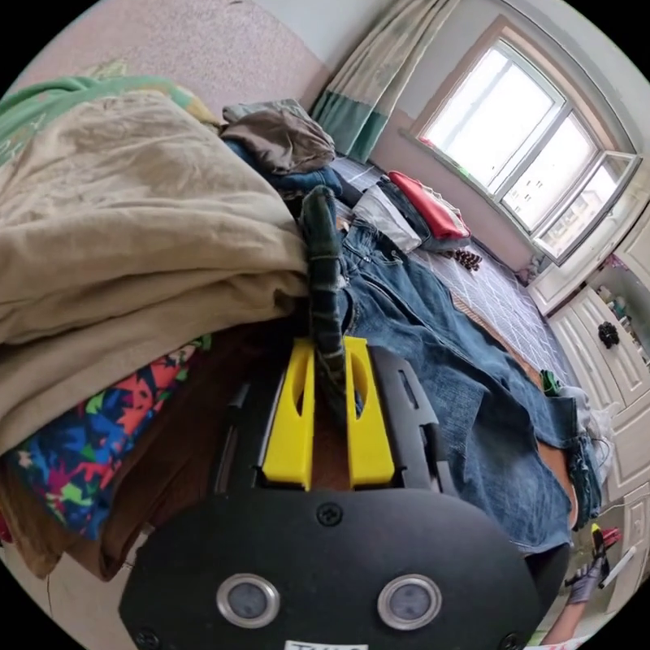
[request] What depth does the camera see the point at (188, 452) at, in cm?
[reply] Approximately 12.9 cm.
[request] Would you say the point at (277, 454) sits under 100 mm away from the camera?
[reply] yes
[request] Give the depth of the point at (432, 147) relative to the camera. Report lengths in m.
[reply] The point at (432, 147) sits about 2.110 m away.
